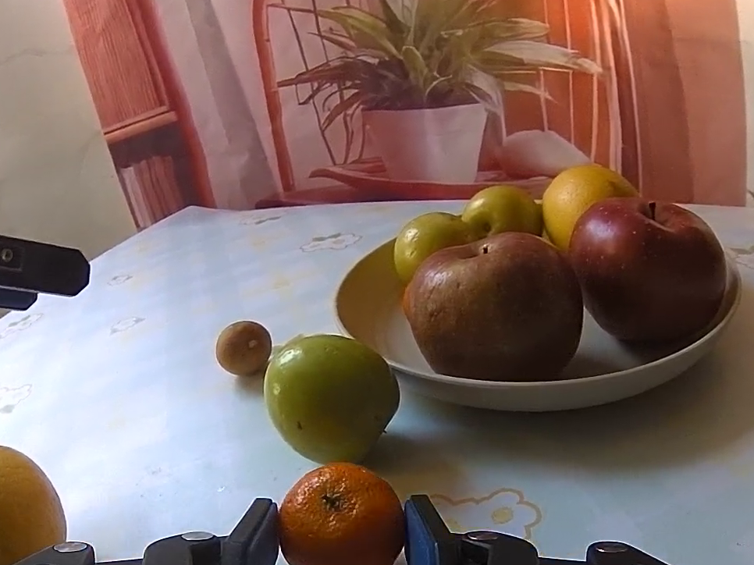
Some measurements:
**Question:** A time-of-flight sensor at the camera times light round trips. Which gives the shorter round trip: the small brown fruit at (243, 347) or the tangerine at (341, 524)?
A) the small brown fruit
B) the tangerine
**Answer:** B

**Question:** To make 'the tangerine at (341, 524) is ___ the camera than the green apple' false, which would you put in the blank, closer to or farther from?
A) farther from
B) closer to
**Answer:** A

